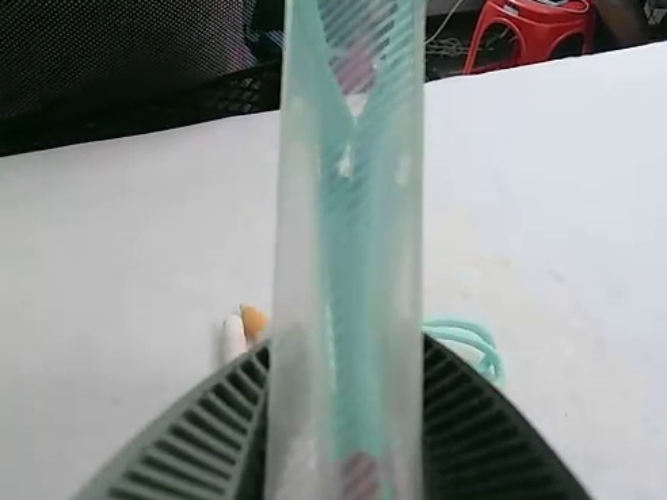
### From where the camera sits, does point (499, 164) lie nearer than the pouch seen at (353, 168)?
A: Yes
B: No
B

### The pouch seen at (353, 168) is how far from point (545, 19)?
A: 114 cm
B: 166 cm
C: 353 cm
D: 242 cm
B

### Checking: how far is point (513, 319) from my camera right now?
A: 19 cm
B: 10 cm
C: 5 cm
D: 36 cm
D

